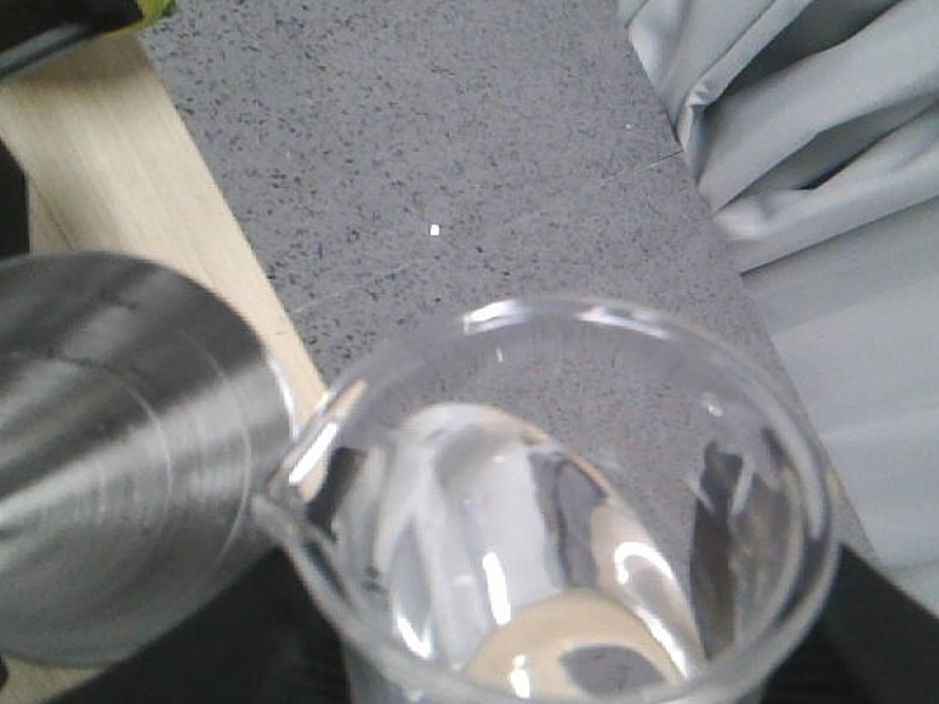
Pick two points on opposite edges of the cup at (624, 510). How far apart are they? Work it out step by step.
True size ~ 6.1 cm
Opposite edges: (255, 510), (831, 510)
Size in the image = 831 - 255 = 576 px
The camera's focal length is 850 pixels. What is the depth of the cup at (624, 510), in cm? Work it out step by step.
Distance from the camera = focal length * true size / size in the image = 850 * 6.1 / 576 = 9.0 cm
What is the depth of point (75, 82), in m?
0.235
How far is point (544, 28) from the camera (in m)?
0.456
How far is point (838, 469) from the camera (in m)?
0.542
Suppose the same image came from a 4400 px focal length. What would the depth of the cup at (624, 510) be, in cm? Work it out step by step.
Distance from the camera = focal length * true size / size in the image = 4400 * 6.1 / 576 = 46.6 cm
